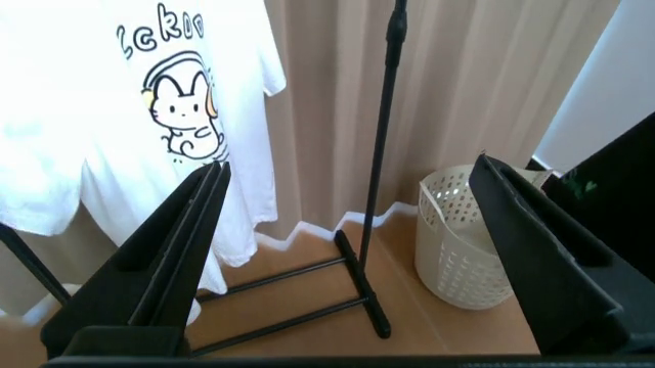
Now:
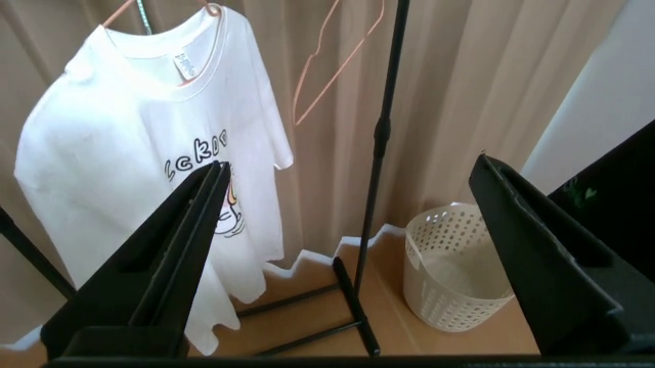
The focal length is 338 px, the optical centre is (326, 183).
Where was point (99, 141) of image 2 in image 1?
out of view
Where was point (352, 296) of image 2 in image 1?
[357, 271]
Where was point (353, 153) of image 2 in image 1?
[358, 102]
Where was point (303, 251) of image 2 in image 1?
[301, 223]
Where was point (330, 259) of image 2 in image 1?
[331, 233]
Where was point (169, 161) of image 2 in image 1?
[122, 27]
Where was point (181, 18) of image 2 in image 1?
out of view
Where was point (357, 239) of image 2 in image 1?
[363, 215]
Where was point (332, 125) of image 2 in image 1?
[334, 55]
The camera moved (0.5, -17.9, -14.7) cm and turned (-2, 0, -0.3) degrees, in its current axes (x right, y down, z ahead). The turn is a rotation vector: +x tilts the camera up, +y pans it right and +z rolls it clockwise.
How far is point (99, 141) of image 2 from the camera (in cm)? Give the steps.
In image 1: out of view, so can't triangulate
Estimated depth ≈ 42.6 cm
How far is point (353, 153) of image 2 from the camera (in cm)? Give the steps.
In image 1: (358, 102)
Lens distortion: small
Without the rotation = (358, 102) rotated by (2, 0, 0.3) degrees = (359, 90)
Disparity in y = 90 - 153 = -63 px
Pixels from centre = 90 - 183 = -93 px
Depth = (focal length · move down - pixels from centre · move ahead) / disparity = (338 · (-17.9) - (-93) · (-14.7)) / (-63) = (-6050.2 - 1367.1) / (-63) = -7417.3 / (-63) = 117.7 cm
